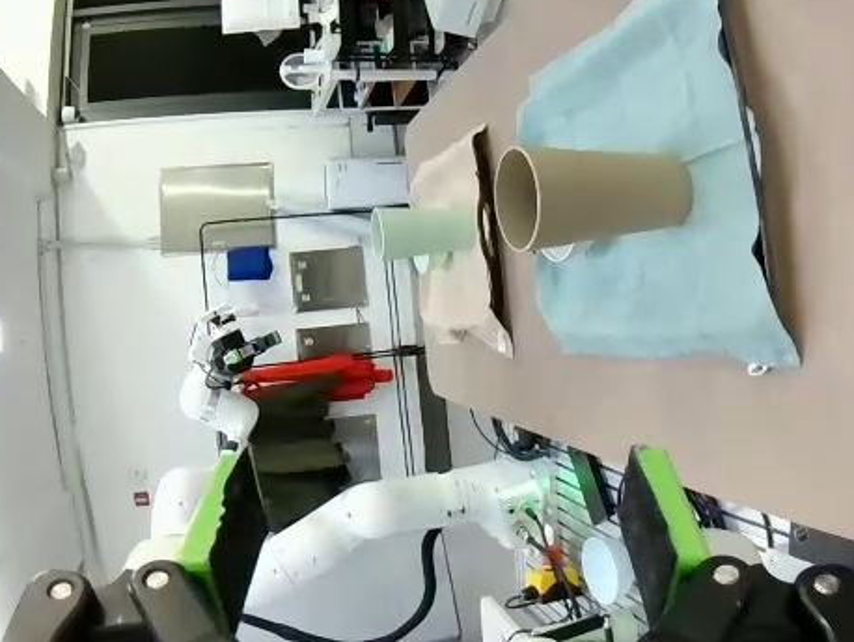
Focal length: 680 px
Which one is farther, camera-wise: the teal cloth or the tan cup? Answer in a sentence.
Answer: The teal cloth is the more distant one.
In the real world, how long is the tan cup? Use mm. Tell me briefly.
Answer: Roughly 174 mm at its longest.
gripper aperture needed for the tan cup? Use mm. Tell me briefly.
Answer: Approximately 71 mm.
